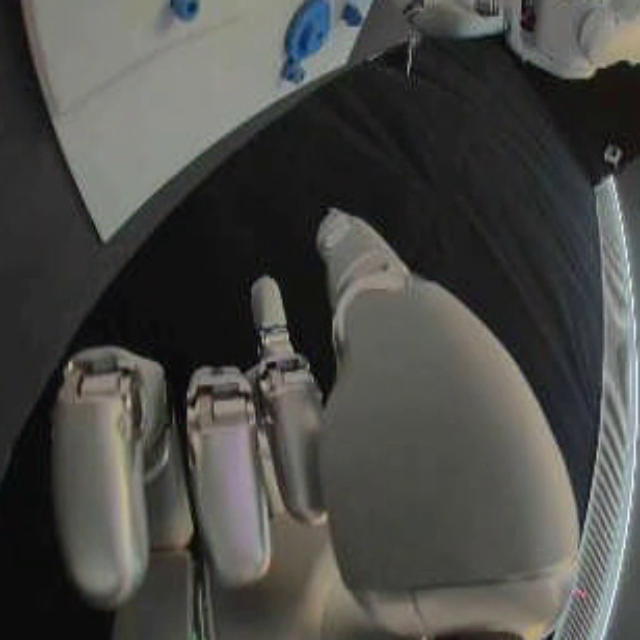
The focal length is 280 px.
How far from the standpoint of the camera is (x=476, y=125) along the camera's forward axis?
3.539ft

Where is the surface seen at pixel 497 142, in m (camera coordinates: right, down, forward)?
(0.865, -0.728, 1.124)

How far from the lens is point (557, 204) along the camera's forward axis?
127.3 cm

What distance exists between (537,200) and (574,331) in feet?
1.90

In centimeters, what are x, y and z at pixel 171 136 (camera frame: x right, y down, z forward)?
(-12.8, -12.6, 20.5)

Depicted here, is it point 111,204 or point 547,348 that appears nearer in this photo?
point 111,204

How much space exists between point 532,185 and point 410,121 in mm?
864

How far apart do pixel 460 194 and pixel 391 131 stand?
304mm

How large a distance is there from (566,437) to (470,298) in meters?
0.75

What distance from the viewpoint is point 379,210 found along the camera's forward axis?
723 mm

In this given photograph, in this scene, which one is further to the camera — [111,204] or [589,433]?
[589,433]

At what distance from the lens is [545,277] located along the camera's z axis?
3.312 feet

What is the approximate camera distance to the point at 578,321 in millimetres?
1077

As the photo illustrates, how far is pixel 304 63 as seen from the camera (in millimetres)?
295

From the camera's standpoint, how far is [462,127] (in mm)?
1016

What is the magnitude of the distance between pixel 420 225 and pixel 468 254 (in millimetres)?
206

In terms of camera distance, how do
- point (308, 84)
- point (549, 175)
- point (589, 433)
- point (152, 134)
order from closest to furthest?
point (152, 134)
point (308, 84)
point (589, 433)
point (549, 175)

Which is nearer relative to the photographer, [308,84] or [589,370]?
[308,84]

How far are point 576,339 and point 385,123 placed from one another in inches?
48.63

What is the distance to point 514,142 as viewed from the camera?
121.7 cm

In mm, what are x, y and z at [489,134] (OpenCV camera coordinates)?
(810, -748, 1112)

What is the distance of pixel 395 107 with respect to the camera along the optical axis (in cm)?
86.3

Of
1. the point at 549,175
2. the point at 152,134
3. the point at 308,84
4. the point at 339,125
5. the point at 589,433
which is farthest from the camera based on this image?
the point at 549,175
